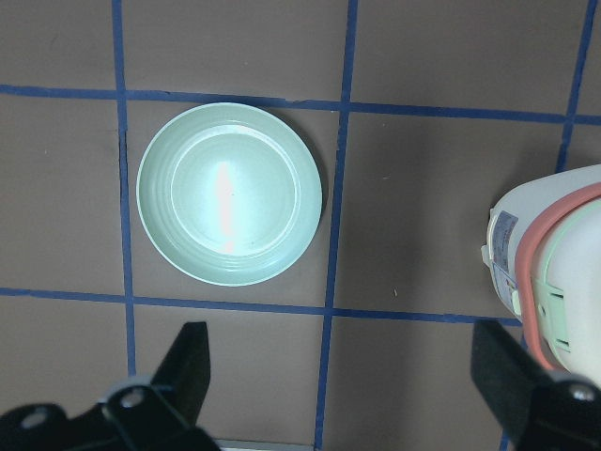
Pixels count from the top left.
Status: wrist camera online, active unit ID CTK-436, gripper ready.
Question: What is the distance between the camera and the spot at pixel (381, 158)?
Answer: 482 millimetres

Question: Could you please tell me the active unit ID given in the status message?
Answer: CTK-436

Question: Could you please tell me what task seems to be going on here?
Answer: The gripper seems to be getting ready to pick up or move items on the tiled surface.

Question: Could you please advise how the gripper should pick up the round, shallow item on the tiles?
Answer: Grip it gently by the rim.

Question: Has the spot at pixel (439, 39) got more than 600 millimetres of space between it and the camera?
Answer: No

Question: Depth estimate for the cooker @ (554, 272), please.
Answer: 320 millimetres

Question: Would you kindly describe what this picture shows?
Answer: A pale round plate and part of a white, rounded appliance with a pinkish band sit on a grey tiled surface with blue lines, with dark gripper fingers at the bottom.

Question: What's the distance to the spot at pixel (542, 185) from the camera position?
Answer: 423 millimetres

